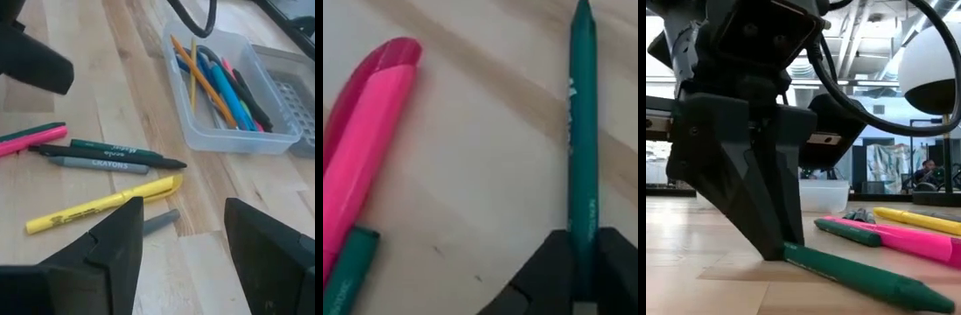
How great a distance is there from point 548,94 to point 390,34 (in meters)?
0.049

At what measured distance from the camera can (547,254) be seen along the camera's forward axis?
0.087 metres

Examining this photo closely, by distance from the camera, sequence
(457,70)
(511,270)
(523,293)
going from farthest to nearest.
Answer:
(457,70) > (511,270) > (523,293)

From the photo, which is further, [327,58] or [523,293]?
[327,58]

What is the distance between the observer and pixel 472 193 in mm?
109

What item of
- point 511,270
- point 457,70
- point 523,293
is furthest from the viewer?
point 457,70

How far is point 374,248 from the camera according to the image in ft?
0.353

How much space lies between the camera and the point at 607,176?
0.103 meters

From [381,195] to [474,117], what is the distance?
0.031m

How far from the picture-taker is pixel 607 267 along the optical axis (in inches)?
3.22

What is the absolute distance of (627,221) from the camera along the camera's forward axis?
9.9 cm

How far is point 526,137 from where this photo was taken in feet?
0.364

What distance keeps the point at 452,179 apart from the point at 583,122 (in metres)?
0.036

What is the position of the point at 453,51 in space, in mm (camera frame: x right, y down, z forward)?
(-7, -29, 123)

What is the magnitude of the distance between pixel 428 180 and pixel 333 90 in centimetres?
3.9

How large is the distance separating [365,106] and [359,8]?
0.126ft

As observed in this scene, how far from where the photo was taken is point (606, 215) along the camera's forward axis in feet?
0.329

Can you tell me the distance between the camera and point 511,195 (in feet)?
0.350

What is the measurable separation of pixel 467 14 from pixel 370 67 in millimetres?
31

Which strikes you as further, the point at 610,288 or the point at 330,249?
the point at 330,249

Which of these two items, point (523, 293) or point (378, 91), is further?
point (378, 91)

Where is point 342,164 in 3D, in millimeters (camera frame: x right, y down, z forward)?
(-32, 2, 109)

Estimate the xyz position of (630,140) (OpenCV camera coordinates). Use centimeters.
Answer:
(3.8, -0.4, 10.5)
